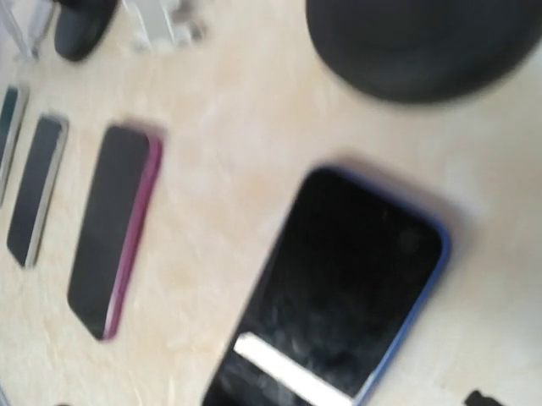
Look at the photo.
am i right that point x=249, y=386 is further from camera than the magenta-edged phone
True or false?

false

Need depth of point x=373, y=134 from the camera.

approx. 7.0 inches

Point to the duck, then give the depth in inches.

I can't tell, because I don't see any duck.

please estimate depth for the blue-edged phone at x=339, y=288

approx. 6.6 inches

